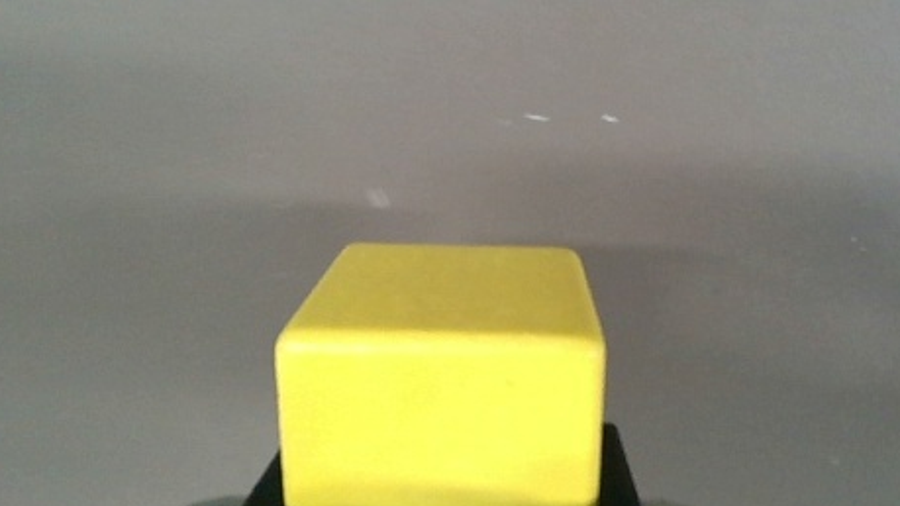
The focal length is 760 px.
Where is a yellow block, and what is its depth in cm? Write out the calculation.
Pixel: (442, 367)
Edge pixels: (281, 430), (599, 430)
Apparent size = 599 − 281 = 318 px
Real size ≈ 4.9 cm
Distance = focal length × real size / apparent size = 760 × 4.9 / 318 = 11.7 cm
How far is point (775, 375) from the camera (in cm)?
23.8
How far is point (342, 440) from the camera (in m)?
0.117
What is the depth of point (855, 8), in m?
0.212
